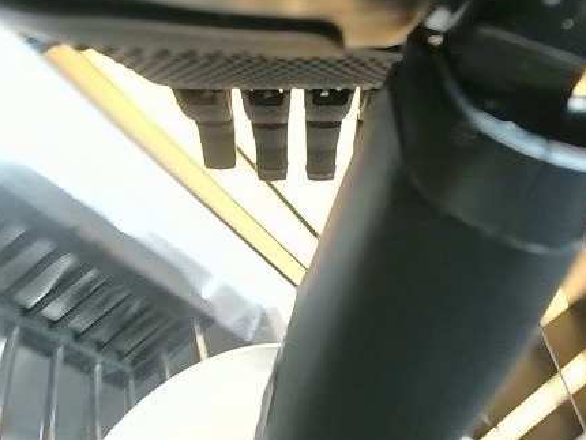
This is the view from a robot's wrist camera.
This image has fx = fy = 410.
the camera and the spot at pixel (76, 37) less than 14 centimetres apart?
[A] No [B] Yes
B

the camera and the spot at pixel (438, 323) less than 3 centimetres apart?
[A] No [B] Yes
A

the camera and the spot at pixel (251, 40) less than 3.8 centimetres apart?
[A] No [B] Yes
A

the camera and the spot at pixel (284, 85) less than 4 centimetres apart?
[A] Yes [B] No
B

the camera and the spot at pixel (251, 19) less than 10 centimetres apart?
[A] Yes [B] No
A

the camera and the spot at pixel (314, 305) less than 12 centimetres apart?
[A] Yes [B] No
A

